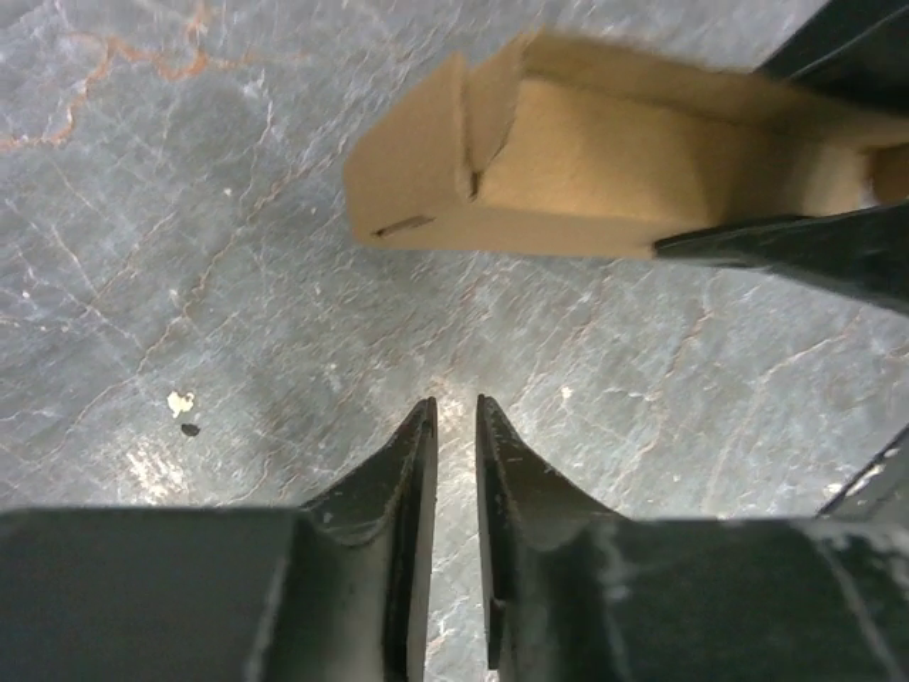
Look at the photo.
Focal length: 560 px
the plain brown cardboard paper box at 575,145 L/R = right
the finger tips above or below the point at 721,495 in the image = above
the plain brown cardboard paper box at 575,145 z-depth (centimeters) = 11
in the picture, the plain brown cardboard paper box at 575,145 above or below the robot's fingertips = above
